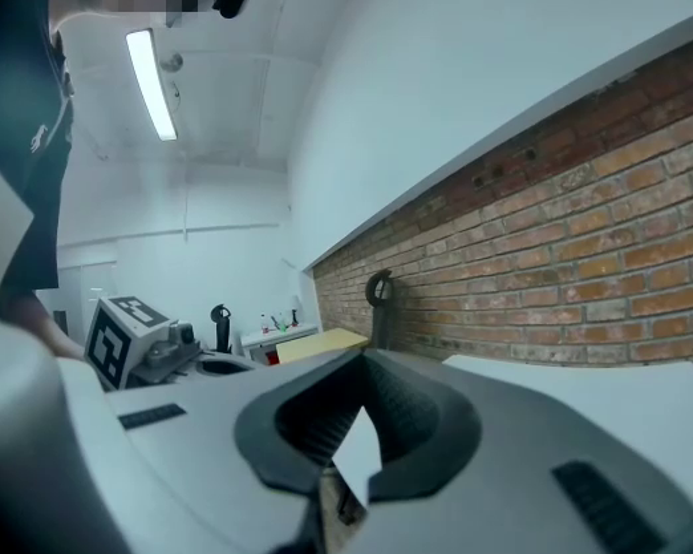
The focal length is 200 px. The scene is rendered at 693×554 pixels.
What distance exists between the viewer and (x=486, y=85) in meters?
0.307

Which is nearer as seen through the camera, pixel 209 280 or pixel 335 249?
pixel 335 249

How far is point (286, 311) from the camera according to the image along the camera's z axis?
2.313 m

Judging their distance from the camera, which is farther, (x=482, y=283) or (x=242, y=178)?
(x=242, y=178)

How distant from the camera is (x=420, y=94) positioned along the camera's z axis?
0.505 metres

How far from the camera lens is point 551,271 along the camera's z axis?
0.380m

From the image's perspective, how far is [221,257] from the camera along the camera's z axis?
2.112 m

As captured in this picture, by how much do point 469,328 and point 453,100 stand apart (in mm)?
783

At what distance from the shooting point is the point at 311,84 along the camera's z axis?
1.464 meters

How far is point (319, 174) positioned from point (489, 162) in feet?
4.246

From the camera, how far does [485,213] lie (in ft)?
1.764

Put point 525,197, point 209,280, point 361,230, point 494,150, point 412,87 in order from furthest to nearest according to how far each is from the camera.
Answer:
point 209,280 > point 361,230 > point 412,87 > point 494,150 > point 525,197

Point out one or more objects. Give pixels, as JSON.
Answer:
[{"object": "table", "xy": [615, 393]}]

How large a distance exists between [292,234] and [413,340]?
2047 millimetres

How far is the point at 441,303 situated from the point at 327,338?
100.1 cm

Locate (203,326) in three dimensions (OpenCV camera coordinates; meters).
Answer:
(-1.493, 0.536, 1.918)

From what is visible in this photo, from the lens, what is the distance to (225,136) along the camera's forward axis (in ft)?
6.303

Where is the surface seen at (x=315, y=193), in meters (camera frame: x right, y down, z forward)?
(-0.276, -0.700, 1.610)
